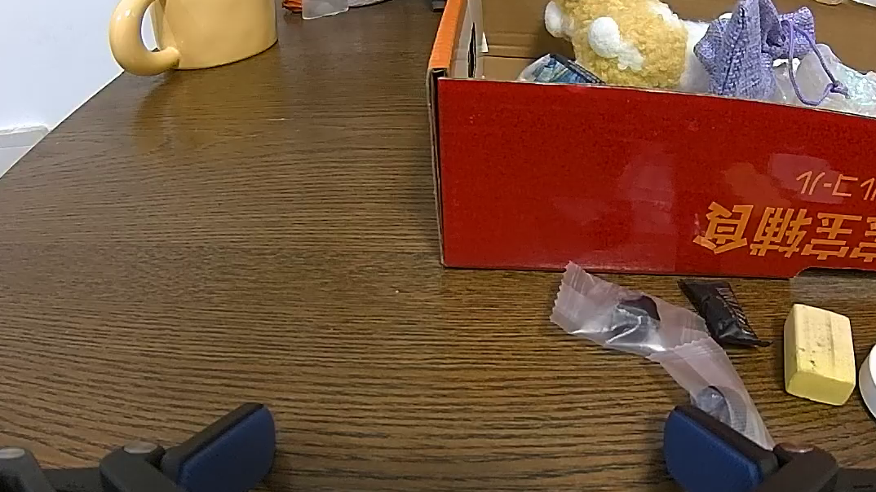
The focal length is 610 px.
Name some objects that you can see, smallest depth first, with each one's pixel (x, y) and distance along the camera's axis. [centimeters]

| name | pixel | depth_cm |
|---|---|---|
| yellow rectangular block | [819, 358] | 16.1 |
| clear plastic wrapper | [605, 314] | 18.1 |
| small black packet | [715, 300] | 19.2 |

